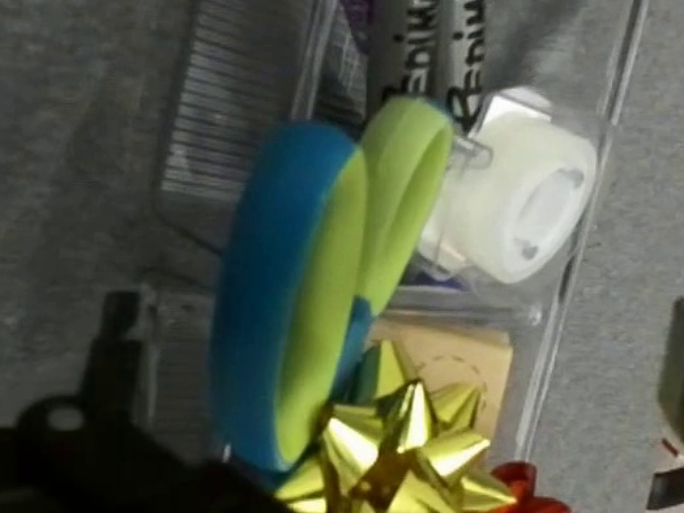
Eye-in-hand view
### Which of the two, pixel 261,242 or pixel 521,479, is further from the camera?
pixel 521,479

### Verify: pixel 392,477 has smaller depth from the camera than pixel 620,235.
yes

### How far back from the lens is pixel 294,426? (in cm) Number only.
18.8

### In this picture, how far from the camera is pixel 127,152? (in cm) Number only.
23.1

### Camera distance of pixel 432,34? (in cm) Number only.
22.4

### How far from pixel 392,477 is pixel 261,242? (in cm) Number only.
8.0

